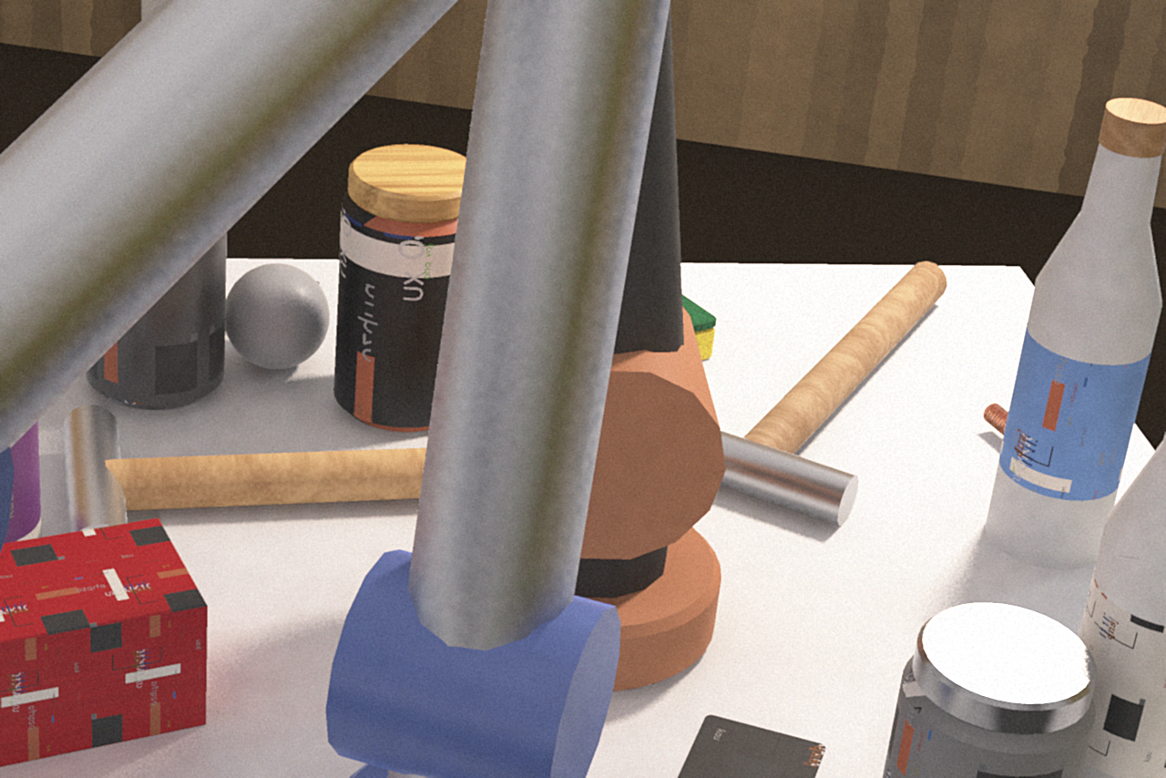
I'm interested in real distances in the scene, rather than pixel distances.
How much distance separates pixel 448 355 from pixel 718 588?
11.21 inches

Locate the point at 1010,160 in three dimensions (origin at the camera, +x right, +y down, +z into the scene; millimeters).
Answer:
(643, -343, 3435)

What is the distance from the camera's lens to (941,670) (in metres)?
0.87

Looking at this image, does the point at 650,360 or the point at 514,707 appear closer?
the point at 514,707

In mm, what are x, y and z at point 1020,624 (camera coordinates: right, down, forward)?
(173, 93, 901)

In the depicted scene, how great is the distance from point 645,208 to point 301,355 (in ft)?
1.14

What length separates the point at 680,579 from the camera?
1026 millimetres

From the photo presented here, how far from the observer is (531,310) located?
763 mm

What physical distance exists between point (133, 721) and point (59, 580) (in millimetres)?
65

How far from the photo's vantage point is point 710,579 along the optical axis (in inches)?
40.46

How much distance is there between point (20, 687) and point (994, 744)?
382 millimetres

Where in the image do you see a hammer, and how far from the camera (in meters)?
[816, 399], 1.211 meters

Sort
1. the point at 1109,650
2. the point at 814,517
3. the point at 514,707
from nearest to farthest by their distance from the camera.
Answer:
1. the point at 514,707
2. the point at 1109,650
3. the point at 814,517

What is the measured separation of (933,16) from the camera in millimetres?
3349

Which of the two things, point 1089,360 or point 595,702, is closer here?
point 595,702

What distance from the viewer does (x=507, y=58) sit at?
744 millimetres

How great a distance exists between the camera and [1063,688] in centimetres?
86.5

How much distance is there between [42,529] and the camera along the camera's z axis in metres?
1.08

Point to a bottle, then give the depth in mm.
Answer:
[1084,357], 1072 mm
